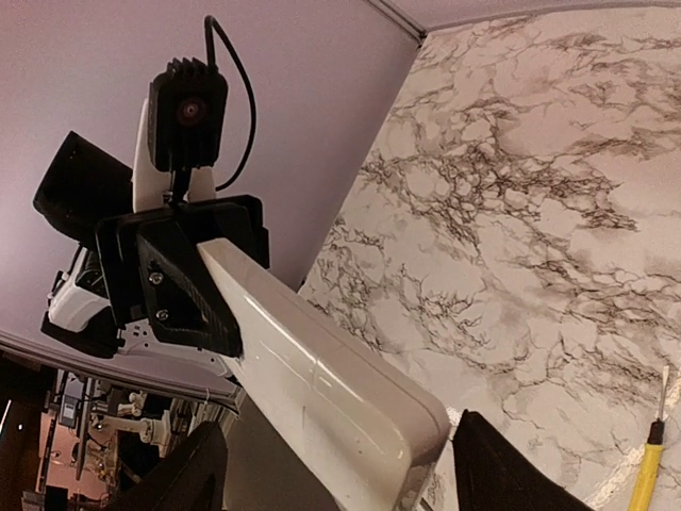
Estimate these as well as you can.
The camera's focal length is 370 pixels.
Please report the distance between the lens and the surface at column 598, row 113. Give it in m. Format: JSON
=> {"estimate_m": 0.338}
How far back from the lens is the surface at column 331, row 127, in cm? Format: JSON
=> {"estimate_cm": 76.7}
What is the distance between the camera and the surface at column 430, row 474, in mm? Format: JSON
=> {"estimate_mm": 82}
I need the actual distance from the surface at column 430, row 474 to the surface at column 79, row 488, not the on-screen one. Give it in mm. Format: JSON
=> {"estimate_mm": 3878}
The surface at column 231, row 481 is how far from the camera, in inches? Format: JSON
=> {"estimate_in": 3.2}
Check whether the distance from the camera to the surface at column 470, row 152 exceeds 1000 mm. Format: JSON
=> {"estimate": false}
